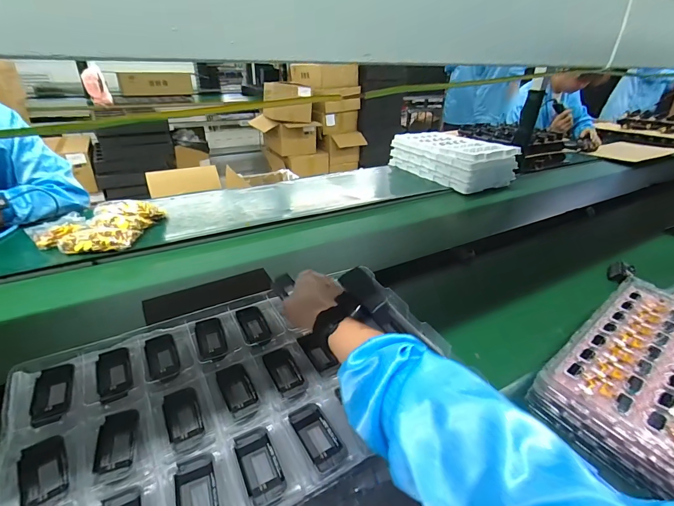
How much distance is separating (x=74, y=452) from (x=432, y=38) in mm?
631

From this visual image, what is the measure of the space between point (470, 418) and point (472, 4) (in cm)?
43.4

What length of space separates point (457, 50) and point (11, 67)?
2.39 meters

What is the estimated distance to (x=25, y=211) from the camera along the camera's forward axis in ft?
2.84

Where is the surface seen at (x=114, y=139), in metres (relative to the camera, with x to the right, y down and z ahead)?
(-1.427, -0.726, 2.262)

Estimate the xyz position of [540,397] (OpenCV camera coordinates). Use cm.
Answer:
(27.5, 19.5, 47.7)

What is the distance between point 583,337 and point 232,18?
2.534ft

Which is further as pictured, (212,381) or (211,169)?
(211,169)

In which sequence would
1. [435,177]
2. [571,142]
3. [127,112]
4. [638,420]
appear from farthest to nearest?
[127,112], [571,142], [435,177], [638,420]

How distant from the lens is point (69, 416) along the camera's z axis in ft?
1.24

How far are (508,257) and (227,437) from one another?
3.549 feet

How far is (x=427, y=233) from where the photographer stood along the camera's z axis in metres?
1.22

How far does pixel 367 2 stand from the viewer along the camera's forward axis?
20.45 inches

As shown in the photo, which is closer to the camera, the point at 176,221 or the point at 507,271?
the point at 176,221

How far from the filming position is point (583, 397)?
441 mm

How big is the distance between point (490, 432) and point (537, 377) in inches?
11.48

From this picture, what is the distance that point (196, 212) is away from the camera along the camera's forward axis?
1.01 meters

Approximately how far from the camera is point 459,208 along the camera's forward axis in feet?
4.11

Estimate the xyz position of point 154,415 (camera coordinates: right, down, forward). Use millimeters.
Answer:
(-202, 180, 392)

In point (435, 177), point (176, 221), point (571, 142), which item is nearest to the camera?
point (176, 221)

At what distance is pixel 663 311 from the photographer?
2.006 feet

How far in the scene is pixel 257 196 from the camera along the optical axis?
1126 millimetres
